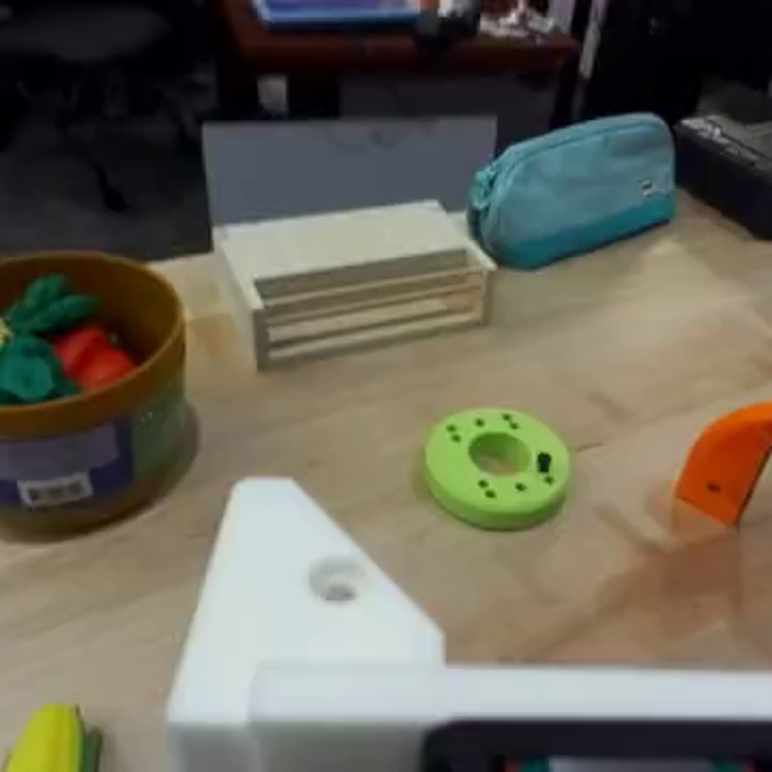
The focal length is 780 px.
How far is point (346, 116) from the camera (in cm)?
151.9
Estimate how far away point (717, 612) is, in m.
0.419
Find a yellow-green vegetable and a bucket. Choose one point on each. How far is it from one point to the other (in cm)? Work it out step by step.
Yellow-green vegetable: at (50, 738), depth: about 30.9 cm
Bucket: at (41, 387), depth: about 37.2 cm
Difference in the image plane: about 14.4 cm
Depth difference = 37.2 - 30.9 = 6.3 cm
Total distance = sqrt(difference in the image plane^2 + depth difference^2) = sqrt(14.4^2 + 6.3^2) = 15.7 cm
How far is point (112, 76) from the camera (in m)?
2.873
